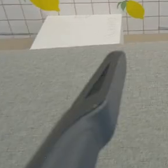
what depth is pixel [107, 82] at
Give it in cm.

Somewhere near 9.4 cm.

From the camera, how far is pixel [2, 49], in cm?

Pixel [2, 49] sits about 97.9 cm away.

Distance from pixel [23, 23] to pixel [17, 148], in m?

Estimated: 0.706 m.

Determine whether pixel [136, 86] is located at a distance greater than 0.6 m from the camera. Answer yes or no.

No.

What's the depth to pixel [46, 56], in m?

0.363 m or so.

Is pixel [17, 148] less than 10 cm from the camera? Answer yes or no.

No.

